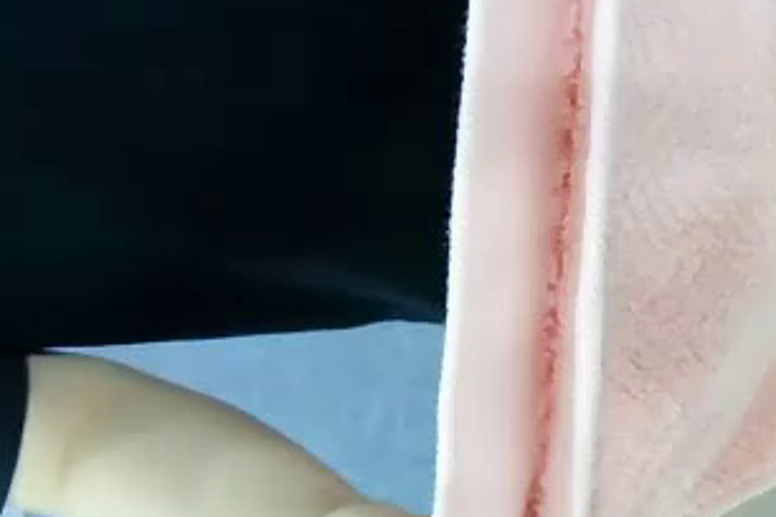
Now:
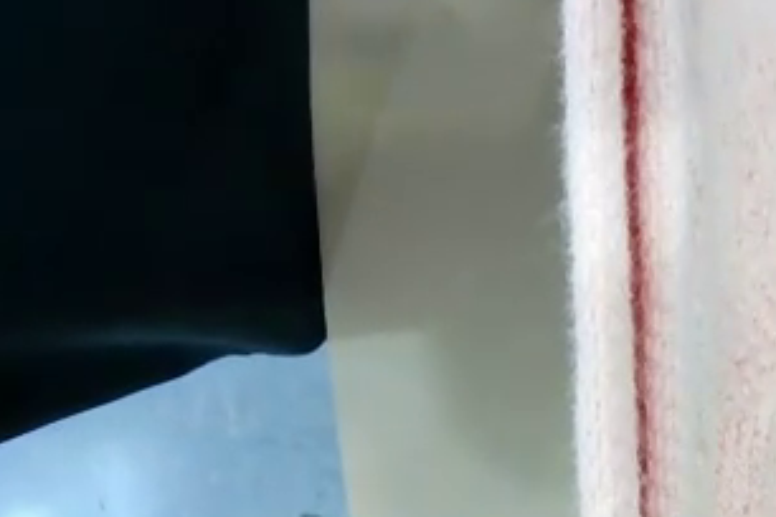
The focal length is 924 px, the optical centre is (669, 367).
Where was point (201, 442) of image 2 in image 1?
[370, 460]
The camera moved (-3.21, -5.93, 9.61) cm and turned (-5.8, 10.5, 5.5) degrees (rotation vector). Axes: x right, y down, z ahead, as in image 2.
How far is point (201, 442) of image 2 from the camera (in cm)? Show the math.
Same point in image 1: (370, 460)
Lens distortion: too large to triangulate
Depth ≈ 172.4 cm
